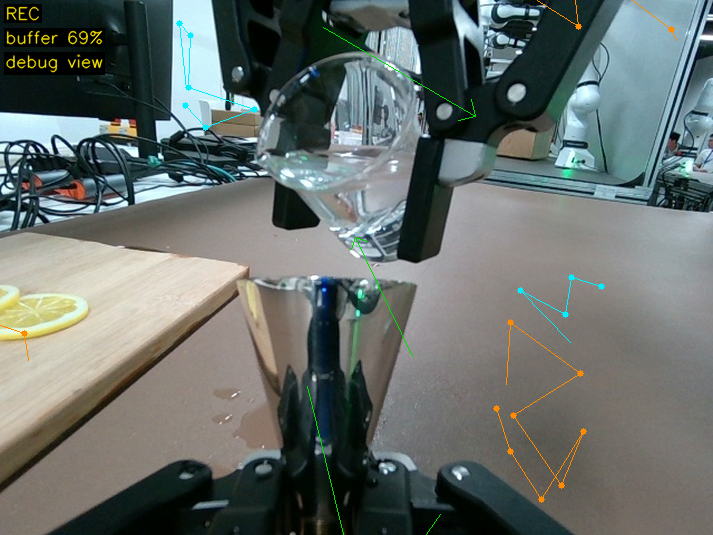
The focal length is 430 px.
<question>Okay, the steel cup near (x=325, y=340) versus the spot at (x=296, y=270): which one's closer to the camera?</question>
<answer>the steel cup near (x=325, y=340)</answer>
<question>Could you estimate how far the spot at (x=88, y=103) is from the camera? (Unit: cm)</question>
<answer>approximately 86.5 cm</answer>
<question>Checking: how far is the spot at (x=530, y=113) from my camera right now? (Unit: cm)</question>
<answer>approximately 14.3 cm</answer>
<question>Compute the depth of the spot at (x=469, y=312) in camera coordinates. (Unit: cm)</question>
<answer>approximately 38.4 cm</answer>
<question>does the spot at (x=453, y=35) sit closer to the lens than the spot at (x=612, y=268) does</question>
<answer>yep</answer>
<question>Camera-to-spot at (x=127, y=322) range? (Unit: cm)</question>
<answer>approximately 27.4 cm</answer>
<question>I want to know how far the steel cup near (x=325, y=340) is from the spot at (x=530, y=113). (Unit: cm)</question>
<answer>approximately 10.5 cm</answer>
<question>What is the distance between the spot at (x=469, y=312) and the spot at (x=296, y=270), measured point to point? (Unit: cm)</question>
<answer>approximately 17.7 cm</answer>
